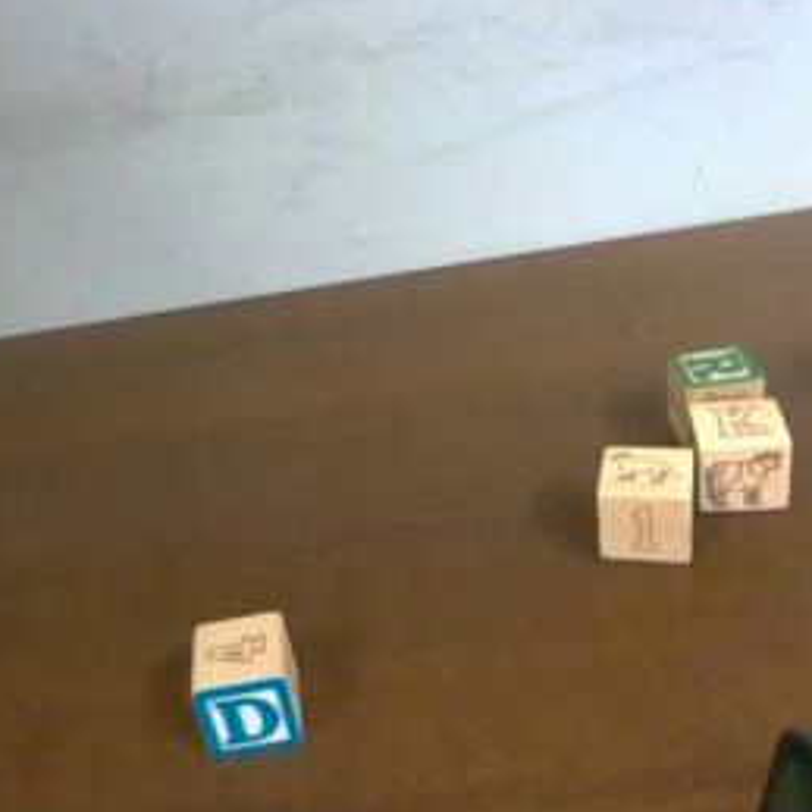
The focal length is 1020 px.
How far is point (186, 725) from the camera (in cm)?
33.8
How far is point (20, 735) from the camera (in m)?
0.35
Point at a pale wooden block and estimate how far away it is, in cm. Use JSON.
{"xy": [647, 474], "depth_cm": 35.0}
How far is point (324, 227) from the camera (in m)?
0.61
